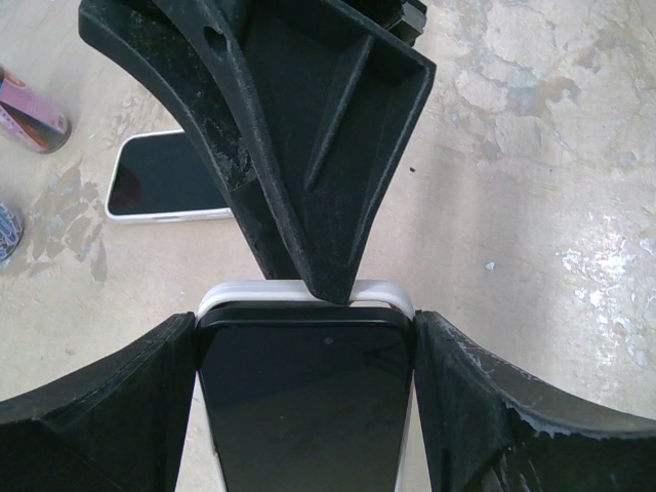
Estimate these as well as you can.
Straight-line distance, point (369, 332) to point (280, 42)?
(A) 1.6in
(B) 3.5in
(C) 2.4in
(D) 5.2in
(B) 3.5in
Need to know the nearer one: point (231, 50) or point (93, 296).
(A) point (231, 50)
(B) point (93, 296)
(A) point (231, 50)
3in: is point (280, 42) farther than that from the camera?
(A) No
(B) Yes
(B) Yes
